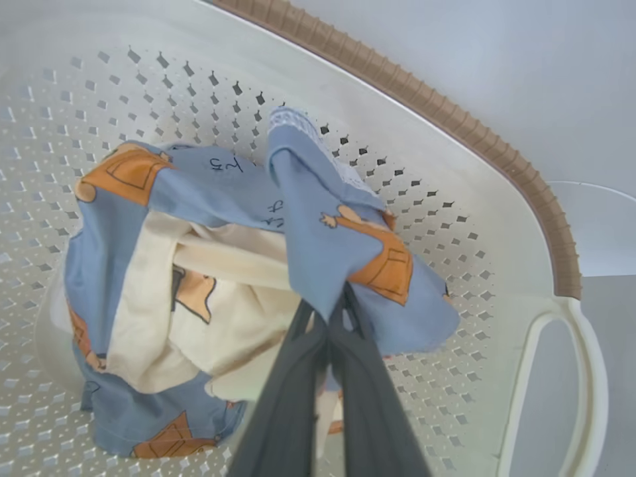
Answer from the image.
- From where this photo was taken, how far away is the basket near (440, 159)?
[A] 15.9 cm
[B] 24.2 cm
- A
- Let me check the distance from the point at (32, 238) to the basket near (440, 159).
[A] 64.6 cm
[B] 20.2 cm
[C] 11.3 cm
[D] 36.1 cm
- B
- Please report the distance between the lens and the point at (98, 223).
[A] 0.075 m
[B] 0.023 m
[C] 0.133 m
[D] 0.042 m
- C
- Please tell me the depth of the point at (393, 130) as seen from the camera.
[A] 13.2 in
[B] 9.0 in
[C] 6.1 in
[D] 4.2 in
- C
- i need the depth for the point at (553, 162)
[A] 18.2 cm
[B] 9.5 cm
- A
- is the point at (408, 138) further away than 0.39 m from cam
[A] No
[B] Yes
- A
